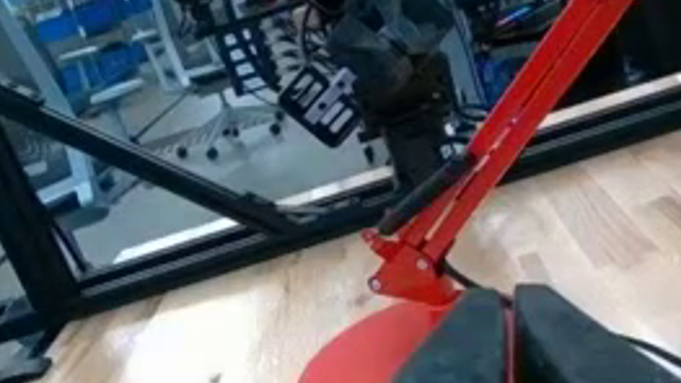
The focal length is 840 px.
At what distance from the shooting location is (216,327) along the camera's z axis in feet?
2.222

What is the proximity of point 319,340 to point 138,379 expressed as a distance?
0.148 m

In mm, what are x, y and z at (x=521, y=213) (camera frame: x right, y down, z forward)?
(151, 18, 681)

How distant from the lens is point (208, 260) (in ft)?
2.630

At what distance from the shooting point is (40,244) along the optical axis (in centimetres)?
81.5

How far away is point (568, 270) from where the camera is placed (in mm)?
553

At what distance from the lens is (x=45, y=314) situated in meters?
0.828

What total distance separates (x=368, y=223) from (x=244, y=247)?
0.118 metres

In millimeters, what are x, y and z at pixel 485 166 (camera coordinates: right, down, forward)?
(70, -12, 397)

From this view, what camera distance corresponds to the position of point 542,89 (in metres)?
0.364

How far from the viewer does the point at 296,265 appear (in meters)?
0.746

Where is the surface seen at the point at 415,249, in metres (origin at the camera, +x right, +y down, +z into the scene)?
(0.041, 0.031, 0.444)

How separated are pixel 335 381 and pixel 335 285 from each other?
199mm

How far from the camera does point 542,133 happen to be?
2.612 feet

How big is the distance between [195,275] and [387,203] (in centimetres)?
19.3

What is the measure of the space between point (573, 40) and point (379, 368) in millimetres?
217

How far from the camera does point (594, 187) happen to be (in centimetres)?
67.3

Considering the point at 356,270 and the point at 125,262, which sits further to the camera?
the point at 125,262

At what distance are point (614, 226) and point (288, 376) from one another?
0.834ft
